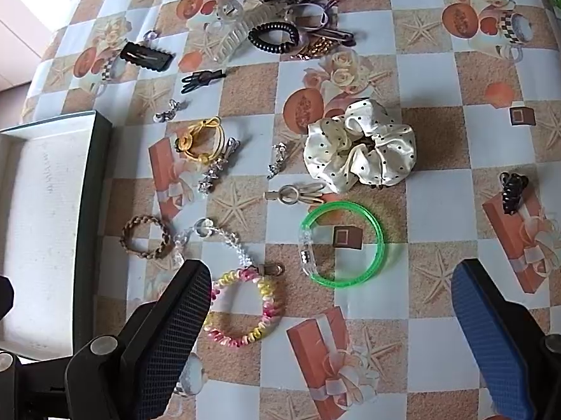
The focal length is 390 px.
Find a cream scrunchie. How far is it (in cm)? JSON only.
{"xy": [334, 162], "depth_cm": 33.9}
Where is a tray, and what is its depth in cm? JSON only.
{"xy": [38, 217], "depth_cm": 38.3}
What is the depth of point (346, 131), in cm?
34.5
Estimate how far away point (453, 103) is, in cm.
37.0
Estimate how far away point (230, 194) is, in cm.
37.0
